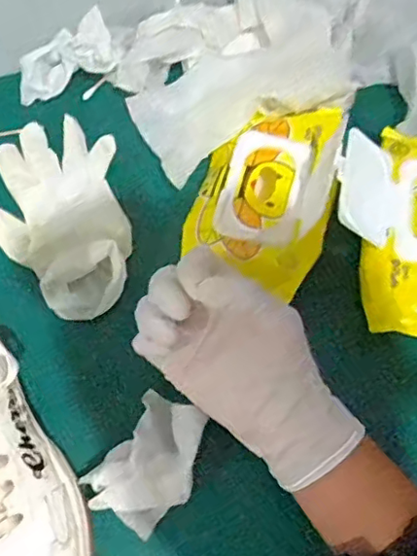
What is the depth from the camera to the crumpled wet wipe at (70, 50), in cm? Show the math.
Edge pixels: (20, 100), (119, 50)
Real size across the line of sight ~ 10.1 cm
Apparent size = sqrt((119 - 20)**2 + (100 - 50)**2) = 111 px
Focal length ~ 580 px
Depth = focal length * real size / apparent size = 580 * 10.1 / 111 = 52.8 cm
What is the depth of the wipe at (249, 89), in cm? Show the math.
Edge pixels: (146, 145), (339, 51)
Real size across the line of sight ~ 18.8 cm
Apparent size = sqrt((339 - 146)**2 + (145 - 51)**2) = 215 px
Depth = focal length * real size / apparent size = 580 * 18.8 / 215 = 50.7 cm
